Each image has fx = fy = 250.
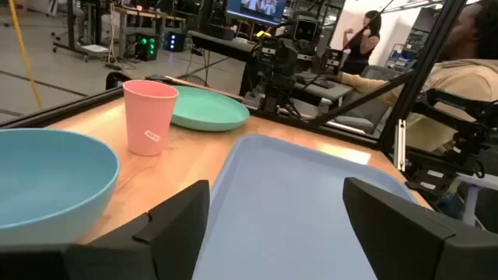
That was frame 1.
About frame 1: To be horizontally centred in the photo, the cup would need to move right.
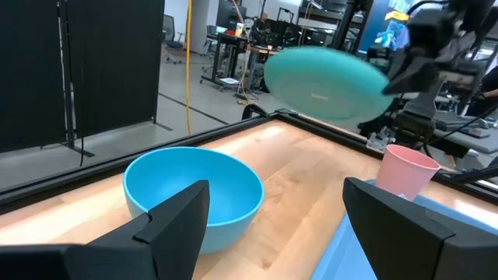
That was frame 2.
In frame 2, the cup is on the right.
